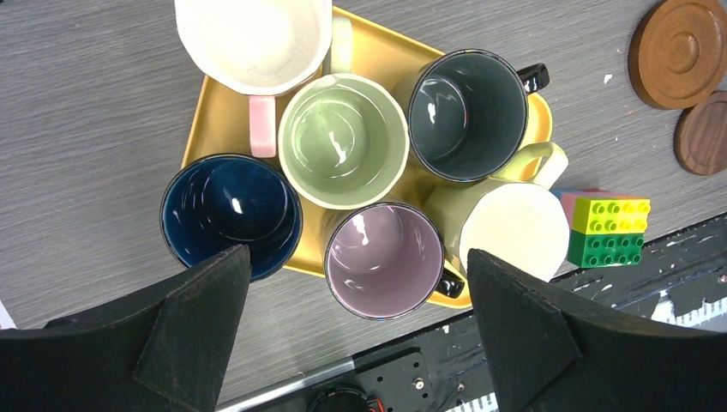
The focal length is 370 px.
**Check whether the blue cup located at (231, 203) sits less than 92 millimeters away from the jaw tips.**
Nope.

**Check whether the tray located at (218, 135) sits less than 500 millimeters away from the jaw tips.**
Yep.

